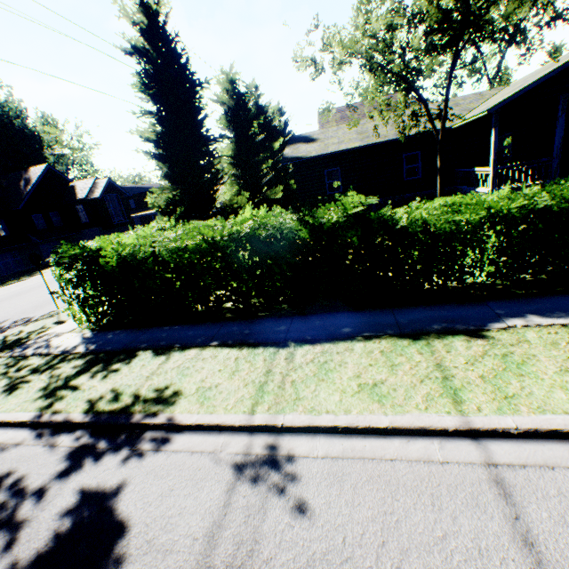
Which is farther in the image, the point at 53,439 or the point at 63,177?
the point at 63,177

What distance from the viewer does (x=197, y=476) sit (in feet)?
11.2

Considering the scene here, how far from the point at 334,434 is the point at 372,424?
0.49m

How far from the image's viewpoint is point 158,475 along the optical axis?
353 cm

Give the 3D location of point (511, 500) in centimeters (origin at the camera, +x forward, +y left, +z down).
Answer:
(260, -207, 198)

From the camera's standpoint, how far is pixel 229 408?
4.24 metres

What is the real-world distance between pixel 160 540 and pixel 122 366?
3974 millimetres

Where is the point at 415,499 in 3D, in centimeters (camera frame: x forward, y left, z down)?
(275, -127, 208)

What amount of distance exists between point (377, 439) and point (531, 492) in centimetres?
141

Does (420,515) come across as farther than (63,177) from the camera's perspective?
No

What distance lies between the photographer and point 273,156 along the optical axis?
85.3 ft

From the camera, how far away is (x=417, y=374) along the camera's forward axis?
4.18m

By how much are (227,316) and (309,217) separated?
3537 mm

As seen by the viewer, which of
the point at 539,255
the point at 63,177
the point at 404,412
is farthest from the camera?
the point at 63,177

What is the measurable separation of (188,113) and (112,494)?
12.7m

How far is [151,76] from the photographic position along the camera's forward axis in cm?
1113

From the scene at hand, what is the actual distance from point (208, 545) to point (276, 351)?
307 cm

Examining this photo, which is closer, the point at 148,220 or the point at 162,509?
the point at 162,509

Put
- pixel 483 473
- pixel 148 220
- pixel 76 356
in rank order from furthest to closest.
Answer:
pixel 148 220, pixel 76 356, pixel 483 473

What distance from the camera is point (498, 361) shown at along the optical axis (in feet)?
13.6

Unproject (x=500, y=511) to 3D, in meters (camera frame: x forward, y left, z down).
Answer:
(2.54, -1.92, 2.03)

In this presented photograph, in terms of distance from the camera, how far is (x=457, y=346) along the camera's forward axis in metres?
4.63

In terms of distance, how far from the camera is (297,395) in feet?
13.9
